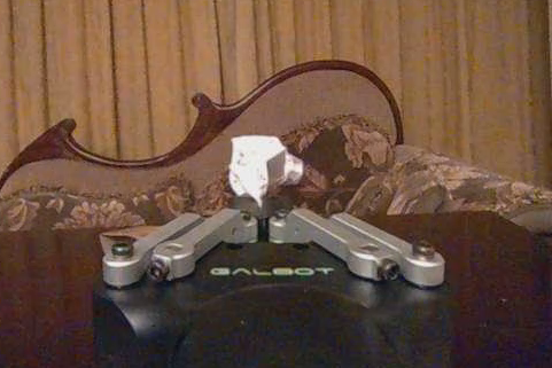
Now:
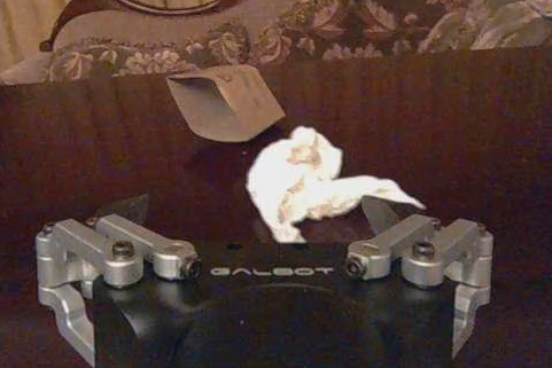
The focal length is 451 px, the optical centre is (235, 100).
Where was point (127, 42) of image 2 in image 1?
[76, 191]
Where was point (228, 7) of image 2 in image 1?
[177, 161]
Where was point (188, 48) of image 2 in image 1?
[135, 200]
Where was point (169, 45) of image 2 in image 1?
[116, 195]
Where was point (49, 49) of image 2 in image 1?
out of view
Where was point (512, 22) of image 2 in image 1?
[417, 188]
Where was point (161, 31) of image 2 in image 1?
[111, 181]
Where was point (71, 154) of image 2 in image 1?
[6, 299]
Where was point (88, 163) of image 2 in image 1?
[21, 307]
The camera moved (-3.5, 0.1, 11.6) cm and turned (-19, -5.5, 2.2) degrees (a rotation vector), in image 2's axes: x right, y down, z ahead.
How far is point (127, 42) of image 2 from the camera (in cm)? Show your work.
Match in image 1: (76, 191)
Lens distortion: small
With the camera's turn undone = (76, 191) rotated by (19, 5.5, -2.2) degrees = (126, 44)
Disparity in y = 44 − 42 = 2 px, too small to triangulate
Depth ≈ 160.6 cm
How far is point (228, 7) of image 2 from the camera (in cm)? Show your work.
Match in image 1: (177, 161)
Lens distortion: small
With the camera's turn undone = (177, 161) rotated by (19, 5.5, -2.2) degrees = (220, 11)
Disparity in x = 220 − 228 = -8 px, too small to triangulate
Depth ≈ 172.5 cm
